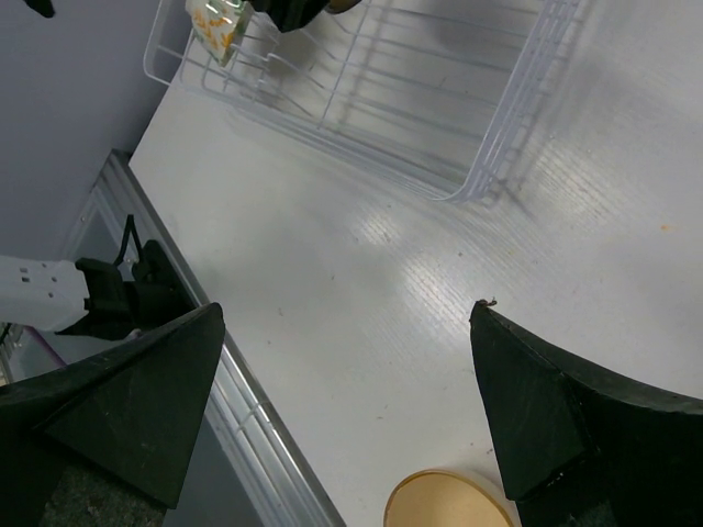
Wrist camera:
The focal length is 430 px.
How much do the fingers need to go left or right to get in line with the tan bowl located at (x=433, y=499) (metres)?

Right: 0.067 m

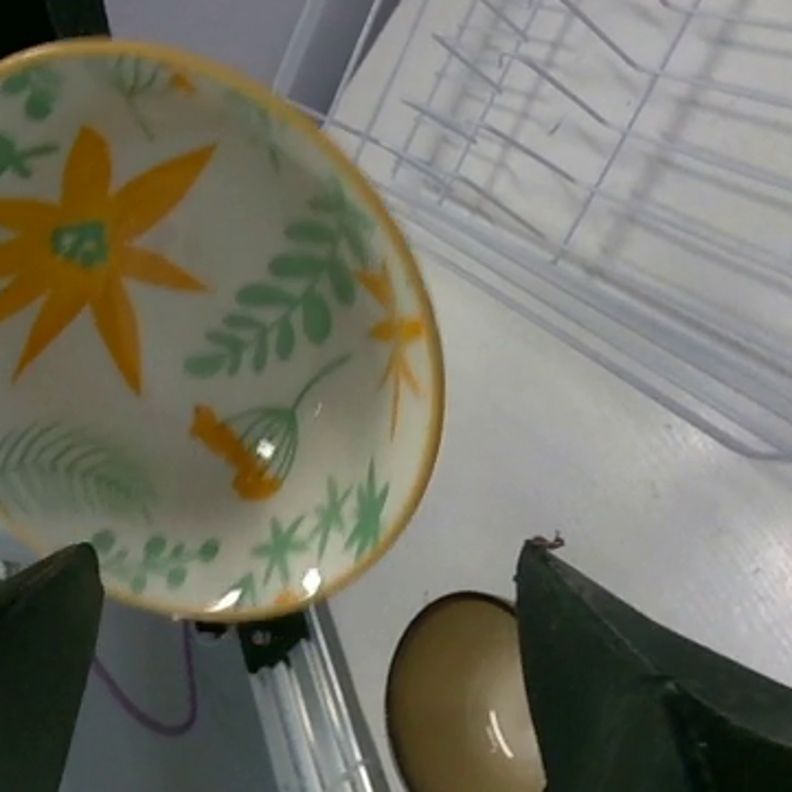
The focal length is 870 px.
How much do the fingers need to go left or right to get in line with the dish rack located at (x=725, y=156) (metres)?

Right: 0.186 m

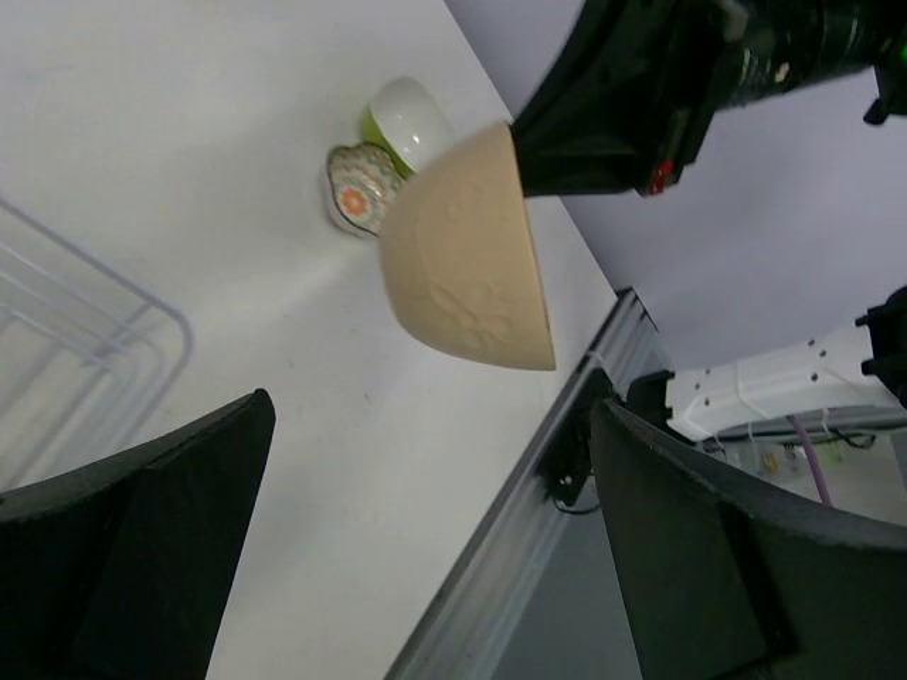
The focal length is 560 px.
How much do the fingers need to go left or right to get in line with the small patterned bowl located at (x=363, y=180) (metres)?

Left: 0.087 m

